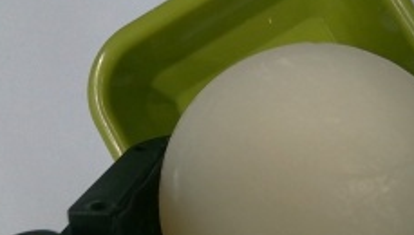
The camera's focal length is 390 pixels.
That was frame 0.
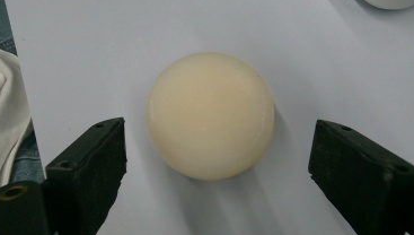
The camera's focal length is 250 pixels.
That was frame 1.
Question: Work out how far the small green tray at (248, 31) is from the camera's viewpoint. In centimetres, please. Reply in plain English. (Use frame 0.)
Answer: The distance between the lens and the small green tray at (248, 31) is 13 centimetres.

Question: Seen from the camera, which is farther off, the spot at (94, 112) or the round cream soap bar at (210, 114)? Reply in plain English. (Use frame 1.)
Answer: Ranking the spot at (94, 112) and the round cream soap bar at (210, 114) by depth, the farther comes out as the spot at (94, 112).

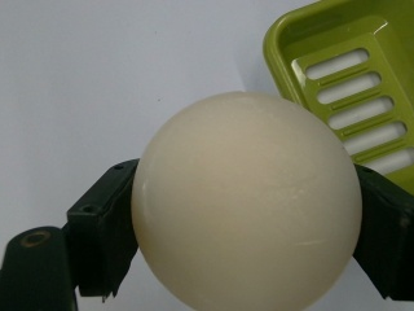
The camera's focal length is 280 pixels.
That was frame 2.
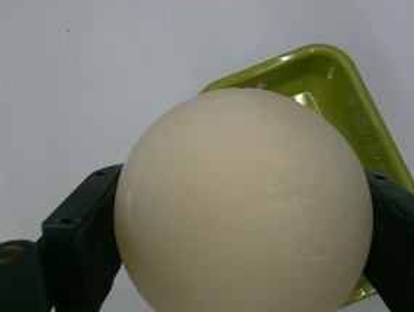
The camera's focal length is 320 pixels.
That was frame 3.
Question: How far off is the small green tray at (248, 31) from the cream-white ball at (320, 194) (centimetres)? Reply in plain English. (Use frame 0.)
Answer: Straight-line distance, the cream-white ball at (320, 194) to the small green tray at (248, 31): 7 centimetres.

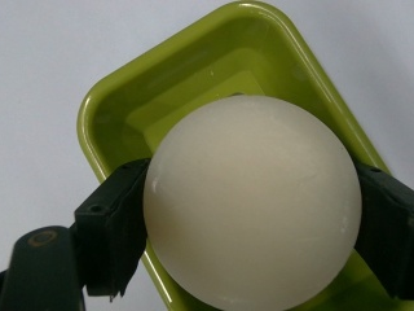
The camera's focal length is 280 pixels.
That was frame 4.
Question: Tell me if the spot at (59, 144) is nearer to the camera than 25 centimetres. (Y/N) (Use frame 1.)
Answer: Y.

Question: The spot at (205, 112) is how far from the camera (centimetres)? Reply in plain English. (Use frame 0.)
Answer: The estimated depth of the spot at (205, 112) from the camera is 8 centimetres.

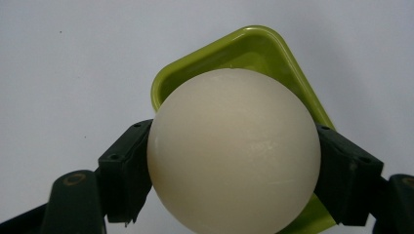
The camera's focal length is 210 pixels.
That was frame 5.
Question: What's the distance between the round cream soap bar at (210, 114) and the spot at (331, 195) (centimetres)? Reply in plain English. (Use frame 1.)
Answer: The distance separating the round cream soap bar at (210, 114) and the spot at (331, 195) is roughly 6 centimetres.

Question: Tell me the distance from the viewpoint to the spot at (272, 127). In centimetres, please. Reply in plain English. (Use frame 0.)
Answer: From the lens, the spot at (272, 127) is about 7 centimetres away.

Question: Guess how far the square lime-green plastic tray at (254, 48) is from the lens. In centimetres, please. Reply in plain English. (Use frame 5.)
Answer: In camera coordinates, the square lime-green plastic tray at (254, 48) has a depth of 14 centimetres.

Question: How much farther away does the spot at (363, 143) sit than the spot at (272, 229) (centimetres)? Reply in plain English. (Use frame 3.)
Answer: The spot at (363, 143) is more remote from the camera than the spot at (272, 229) by 11 centimetres.

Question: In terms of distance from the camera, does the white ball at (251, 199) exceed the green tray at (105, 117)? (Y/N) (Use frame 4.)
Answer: N.

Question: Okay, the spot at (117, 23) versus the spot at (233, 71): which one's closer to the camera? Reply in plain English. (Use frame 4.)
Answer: Of the spot at (117, 23) and the spot at (233, 71), nearest the camera position is the spot at (233, 71).

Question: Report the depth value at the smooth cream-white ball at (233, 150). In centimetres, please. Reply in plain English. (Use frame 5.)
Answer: The depth of the smooth cream-white ball at (233, 150) is 7 centimetres.

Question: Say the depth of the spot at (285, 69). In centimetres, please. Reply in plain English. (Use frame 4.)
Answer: From the look of it, the spot at (285, 69) is 11 centimetres from the camera.

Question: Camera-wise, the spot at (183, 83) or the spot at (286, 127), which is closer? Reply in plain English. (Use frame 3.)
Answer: Depth-wise, of the spot at (183, 83) and the spot at (286, 127), the nearer is the spot at (286, 127).

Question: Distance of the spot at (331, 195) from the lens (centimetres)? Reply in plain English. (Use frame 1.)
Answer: In camera coordinates, the spot at (331, 195) has a depth of 8 centimetres.

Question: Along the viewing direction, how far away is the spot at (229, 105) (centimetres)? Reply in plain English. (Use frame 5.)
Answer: Relative to the camera, the spot at (229, 105) sits at a depth of 7 centimetres.

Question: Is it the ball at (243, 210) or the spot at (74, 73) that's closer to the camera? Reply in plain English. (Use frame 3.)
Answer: Looking at the ball at (243, 210) and the spot at (74, 73), the camera sits closer to the ball at (243, 210).

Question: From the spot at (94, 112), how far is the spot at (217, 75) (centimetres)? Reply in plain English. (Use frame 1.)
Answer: The distance of the spot at (94, 112) from the spot at (217, 75) is about 9 centimetres.

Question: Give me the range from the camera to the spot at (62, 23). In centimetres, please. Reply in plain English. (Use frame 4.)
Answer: The distance from the camera to the spot at (62, 23) is 15 centimetres.

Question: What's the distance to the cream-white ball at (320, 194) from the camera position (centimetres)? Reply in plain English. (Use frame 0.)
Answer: The estimated depth of the cream-white ball at (320, 194) from the camera is 6 centimetres.

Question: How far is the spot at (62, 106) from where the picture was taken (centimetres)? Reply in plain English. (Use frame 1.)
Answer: Relative to the camera, the spot at (62, 106) sits at a depth of 16 centimetres.

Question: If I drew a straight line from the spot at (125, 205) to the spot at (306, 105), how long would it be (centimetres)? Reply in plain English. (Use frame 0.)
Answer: The 3D distance between the spot at (125, 205) and the spot at (306, 105) comes to 4 centimetres.

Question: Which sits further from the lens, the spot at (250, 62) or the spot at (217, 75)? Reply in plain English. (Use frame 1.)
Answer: Of the spot at (217, 75) and the spot at (250, 62), the one sitting further away is the spot at (250, 62).

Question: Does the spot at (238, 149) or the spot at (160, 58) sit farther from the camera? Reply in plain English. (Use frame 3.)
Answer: Comparing the spot at (238, 149) with the spot at (160, 58), the object at greater depth is the spot at (160, 58).

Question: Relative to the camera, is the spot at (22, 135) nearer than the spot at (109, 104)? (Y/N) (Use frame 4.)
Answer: N.

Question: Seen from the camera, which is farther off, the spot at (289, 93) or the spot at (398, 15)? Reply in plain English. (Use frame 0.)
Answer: Between the spot at (398, 15) and the spot at (289, 93), the one that lies farther from the camera is the spot at (398, 15).

